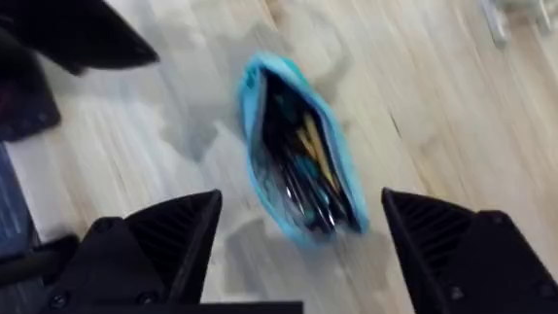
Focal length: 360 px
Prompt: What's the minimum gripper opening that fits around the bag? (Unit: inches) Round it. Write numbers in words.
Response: Four inches.

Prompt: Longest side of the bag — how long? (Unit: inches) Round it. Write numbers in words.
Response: Eight inches.

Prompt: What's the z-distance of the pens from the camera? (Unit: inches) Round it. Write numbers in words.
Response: Sixteen inches.

